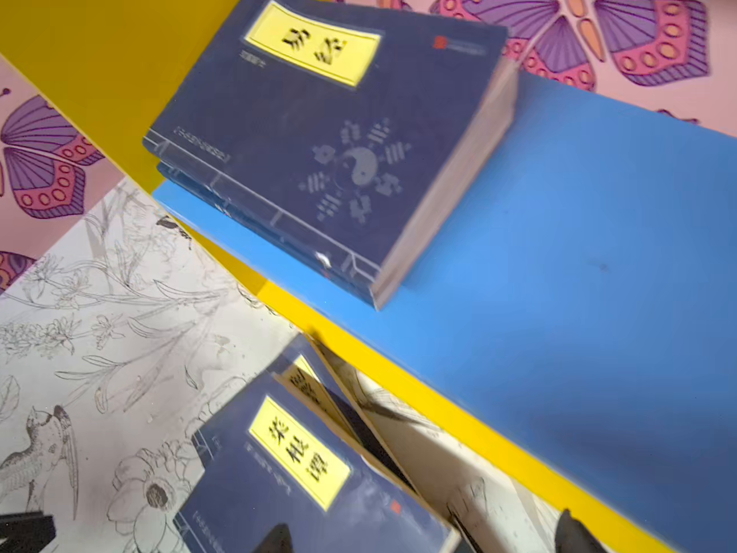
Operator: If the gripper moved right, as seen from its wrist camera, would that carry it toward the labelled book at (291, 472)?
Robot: No.
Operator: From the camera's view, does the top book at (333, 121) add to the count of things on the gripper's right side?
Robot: No.
